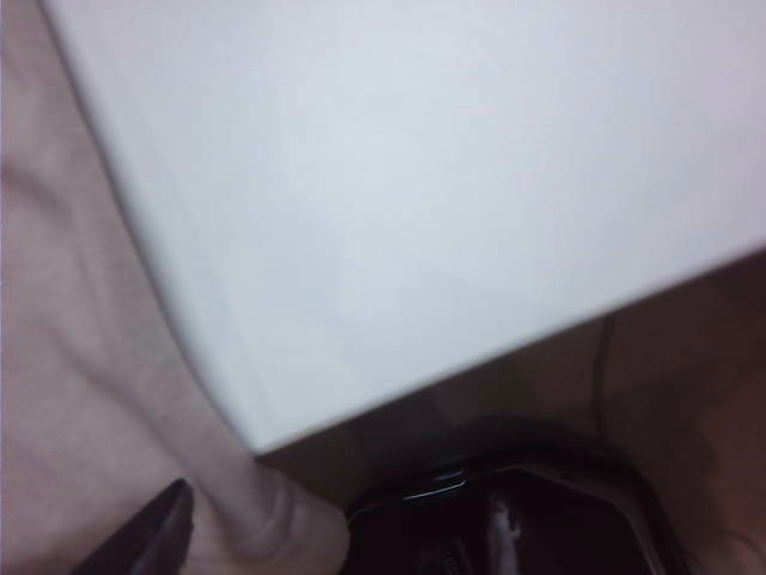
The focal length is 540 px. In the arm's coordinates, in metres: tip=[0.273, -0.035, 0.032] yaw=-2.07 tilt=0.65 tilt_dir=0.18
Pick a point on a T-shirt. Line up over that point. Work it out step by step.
T-shirt: pixel (281, 527)
Going straight down, the gripper lands at: (355, 485)
Error right in the picture ~ -0.020 m
Error up in the picture ~ -0.015 m
Picture right, in the arm's axes = (cos(yaw), sin(yaw)) = (cos(-2.07), sin(-2.07)) = (-0.479, -0.878)
Picture up, in the arm's axes = (-sin(yaw), cos(yaw)) = (0.878, -0.479)
Move = error right * picture right + error up * picture up = -0.020 * (-0.479, -0.878) + (-0.015) * (0.878, -0.479) = (-0.004, 0.025) m
Target = tip + move = (0.273, -0.035) + (-0.004, 0.025) = (0.269, -0.010) m
Distance to move = sqrt((-0.004)**2 + 0.025**2) = 0.025 m
Lined up before the move (within 0.02 m)? 0.025 >= 0.02, so no
